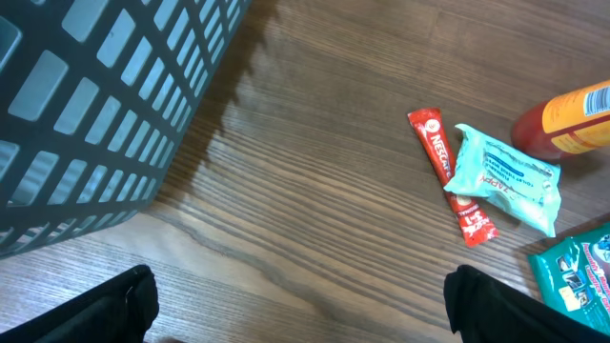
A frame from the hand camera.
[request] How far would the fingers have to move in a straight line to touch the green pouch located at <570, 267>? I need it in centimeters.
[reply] 35.3 centimeters
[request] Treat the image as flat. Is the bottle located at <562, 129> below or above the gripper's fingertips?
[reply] above
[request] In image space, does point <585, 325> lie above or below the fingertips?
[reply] below
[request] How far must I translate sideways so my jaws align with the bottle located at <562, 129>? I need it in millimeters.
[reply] 238 millimeters right
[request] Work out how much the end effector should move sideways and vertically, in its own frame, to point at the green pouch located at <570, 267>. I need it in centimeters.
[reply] 27.0 centimeters right, then 15.3 centimeters down
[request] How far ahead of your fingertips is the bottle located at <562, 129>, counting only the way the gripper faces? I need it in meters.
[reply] 0.202 meters
